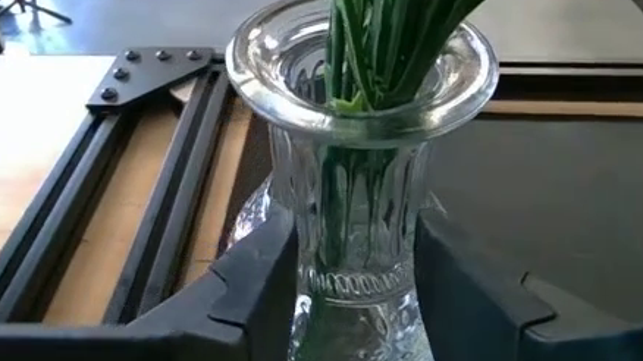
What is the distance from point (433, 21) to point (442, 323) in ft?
0.171

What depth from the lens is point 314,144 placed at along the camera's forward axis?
8.4cm

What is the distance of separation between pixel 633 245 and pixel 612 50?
2.068 meters

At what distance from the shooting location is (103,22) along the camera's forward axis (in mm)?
2163

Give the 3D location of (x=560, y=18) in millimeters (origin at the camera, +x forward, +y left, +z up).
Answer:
(2101, -1073, 730)

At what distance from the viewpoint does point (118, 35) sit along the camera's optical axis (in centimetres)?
207.9

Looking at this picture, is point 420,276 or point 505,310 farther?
point 420,276

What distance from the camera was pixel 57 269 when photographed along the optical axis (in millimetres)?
207

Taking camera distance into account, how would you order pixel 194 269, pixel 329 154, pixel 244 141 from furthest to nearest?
pixel 244 141, pixel 194 269, pixel 329 154

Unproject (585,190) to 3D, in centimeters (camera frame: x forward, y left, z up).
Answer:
(24.6, -13.6, -0.5)

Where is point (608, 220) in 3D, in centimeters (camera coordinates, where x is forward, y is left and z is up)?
(23.2, -13.9, -1.9)

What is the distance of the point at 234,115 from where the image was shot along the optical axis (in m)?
0.287

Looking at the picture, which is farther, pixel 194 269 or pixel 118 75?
pixel 118 75

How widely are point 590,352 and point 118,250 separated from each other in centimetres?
20.9

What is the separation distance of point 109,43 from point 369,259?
2.245m

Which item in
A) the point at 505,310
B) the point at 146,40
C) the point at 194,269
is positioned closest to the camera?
the point at 505,310

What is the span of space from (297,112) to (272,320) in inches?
1.34

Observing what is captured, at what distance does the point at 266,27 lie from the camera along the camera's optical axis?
0.096 metres

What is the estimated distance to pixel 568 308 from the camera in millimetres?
64

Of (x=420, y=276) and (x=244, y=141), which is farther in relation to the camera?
(x=244, y=141)

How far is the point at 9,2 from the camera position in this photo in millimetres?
2290

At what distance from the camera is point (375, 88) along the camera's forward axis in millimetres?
81

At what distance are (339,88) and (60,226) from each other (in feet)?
0.576
